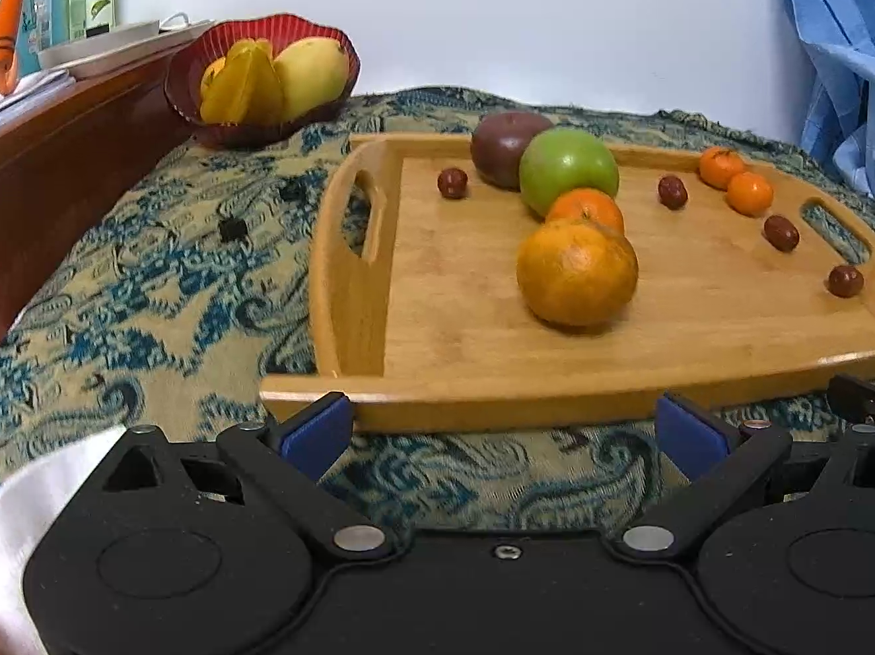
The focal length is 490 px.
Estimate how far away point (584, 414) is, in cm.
18.2
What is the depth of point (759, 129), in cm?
77.2
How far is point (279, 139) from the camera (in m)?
0.420
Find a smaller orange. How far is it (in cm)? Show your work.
Location: (592, 204)
Endpoints: (553, 202), (621, 213)
Span in pixels = √((621 − 553)² + (213 − 202)²) = 69 px
Actual span ≈ 3.7 cm
Depth = focal length × actual span ÷ span in pixels = 490 × 3.7 ÷ 69 = 26.3 cm
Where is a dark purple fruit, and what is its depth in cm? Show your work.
Location: (500, 139)
Endpoints: (485, 181), (522, 111)
Span in pixels = √((522 − 485)² + (181 − 111)²) = 79 px
Actual span ≈ 5.5 cm
Depth = focal length × actual span ÷ span in pixels = 490 × 5.5 ÷ 79 = 34.1 cm
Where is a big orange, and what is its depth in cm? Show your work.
Location: (576, 270)
Endpoints: (516, 273), (638, 273)
Span in pixels = 638 − 516 = 122 px
Actual span ≈ 5.1 cm
Depth = focal length × actual span ÷ span in pixels = 490 × 5.1 ÷ 122 = 20.5 cm
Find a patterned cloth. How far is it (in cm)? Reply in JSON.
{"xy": [162, 323], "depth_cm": 20.9}
